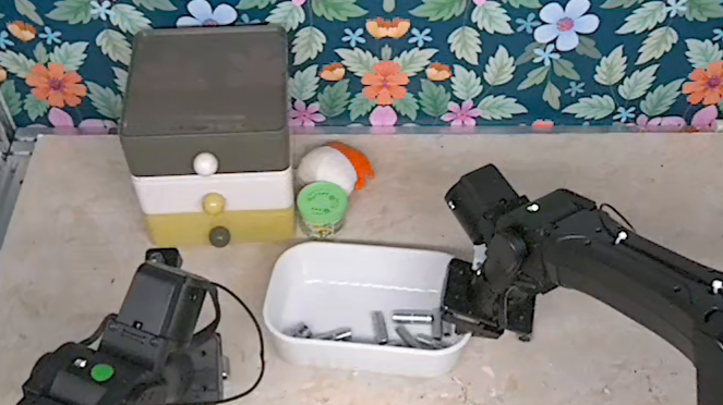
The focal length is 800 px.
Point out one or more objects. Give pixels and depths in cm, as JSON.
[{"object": "white orange ball toy", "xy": [337, 163], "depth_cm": 110.9}, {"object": "grey white yellow drawer box", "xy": [206, 129], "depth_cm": 94.2}]
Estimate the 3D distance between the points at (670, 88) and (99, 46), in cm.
84.9
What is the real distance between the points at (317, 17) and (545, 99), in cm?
37.6
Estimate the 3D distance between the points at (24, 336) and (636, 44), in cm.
92.6
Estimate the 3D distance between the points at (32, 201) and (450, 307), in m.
0.651
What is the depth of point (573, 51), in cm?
115.3
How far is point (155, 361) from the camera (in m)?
0.614
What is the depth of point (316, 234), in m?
1.084
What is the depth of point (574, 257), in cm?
66.6
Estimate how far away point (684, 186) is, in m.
1.173
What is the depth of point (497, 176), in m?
0.800
